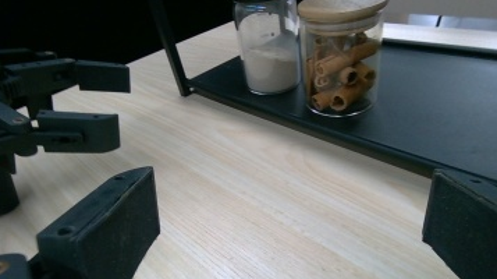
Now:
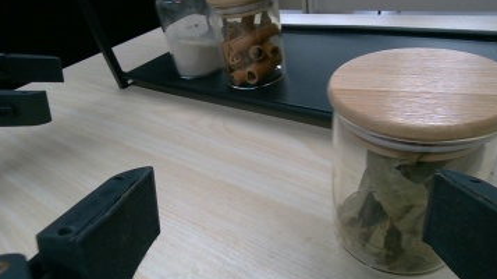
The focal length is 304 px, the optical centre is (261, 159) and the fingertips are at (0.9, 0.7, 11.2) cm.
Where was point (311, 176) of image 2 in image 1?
[404, 238]
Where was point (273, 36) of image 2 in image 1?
[369, 57]
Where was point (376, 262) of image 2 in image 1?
out of view
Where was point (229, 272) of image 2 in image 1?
out of view
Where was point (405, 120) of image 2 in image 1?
out of view
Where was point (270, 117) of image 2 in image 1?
[362, 157]
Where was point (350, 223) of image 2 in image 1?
out of view
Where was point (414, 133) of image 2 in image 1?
out of view
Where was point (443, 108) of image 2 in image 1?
out of view
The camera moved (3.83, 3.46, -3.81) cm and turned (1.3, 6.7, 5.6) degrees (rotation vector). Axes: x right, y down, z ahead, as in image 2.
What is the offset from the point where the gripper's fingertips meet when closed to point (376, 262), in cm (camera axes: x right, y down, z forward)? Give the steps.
In image 1: out of view, so can't triangulate
Depth by eye ≈ 14.5 cm
Right of the camera = (x − centre x) × depth ÷ focal length = (376 − 261) × 14.5 ÷ 304 = 5.5 cm
Down from the camera = (y − centre y) × depth ÷ focal length = (262 − 159) × 14.5 ÷ 304 = 4.9 cm
Offset = (right, down, depth) − fingertips = (5.5, 4.9, 14.5) − (0.9, 0.7, 11.2) = (4.6, 4.2, 3.3) cm
If I closed now, would that point be between the fingertips? no
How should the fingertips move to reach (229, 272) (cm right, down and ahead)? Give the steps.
In image 1: out of view, so can't triangulate
Depth by eye ≈ 16.3 cm
Right of the camera = (x − centre x) × depth ÷ focal length = (229 − 261) × 16.3 ÷ 304 = -1.7 cm
Down from the camera = (y − centre y) × depth ÷ focal length = (272 − 159) × 16.3 ÷ 304 = 6.1 cm
Offset = (right, down, depth) − fingertips = (-1.7, 6.1, 16.3) − (0.9, 0.7, 11.2) = (-2.6, 5.4, 5.1) cm
If I closed now, would that point be between the fingertips? no
